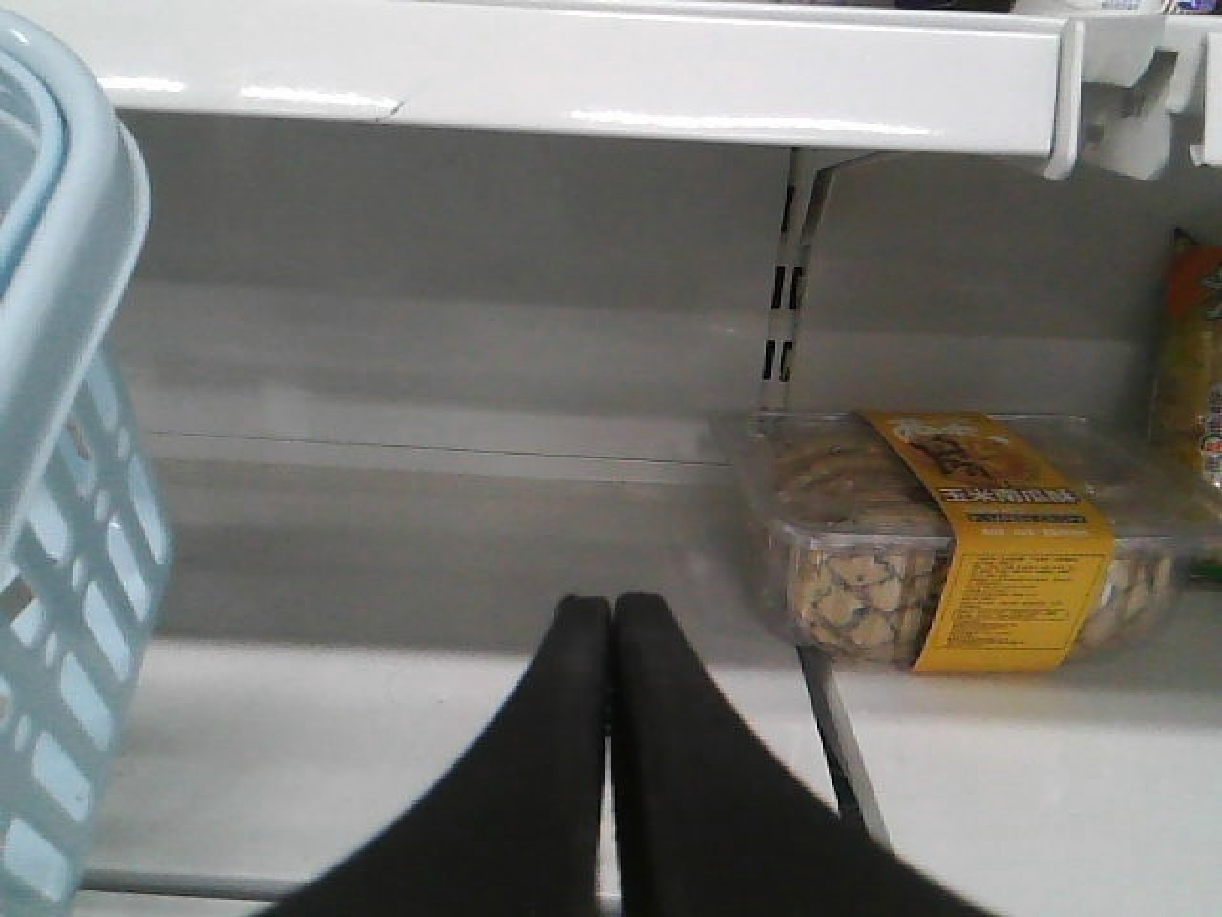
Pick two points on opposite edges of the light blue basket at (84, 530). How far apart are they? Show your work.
Physical size: about 17.0 cm
Opposite edges: (84, 69), (84, 858)
Size in pixels = 858 - 69 = 789 px
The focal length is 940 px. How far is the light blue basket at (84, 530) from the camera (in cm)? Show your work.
Depth = focal length * physical size / size in pixels = 940 * 17.0 / 789 = 20.3 cm
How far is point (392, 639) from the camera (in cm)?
47.3
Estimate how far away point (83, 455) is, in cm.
22.2
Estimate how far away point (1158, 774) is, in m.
0.410
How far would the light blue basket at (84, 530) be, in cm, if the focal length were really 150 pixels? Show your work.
Depth = focal length * physical size / size in pixels = 150 * 17.0 / 789 = 3.2 cm
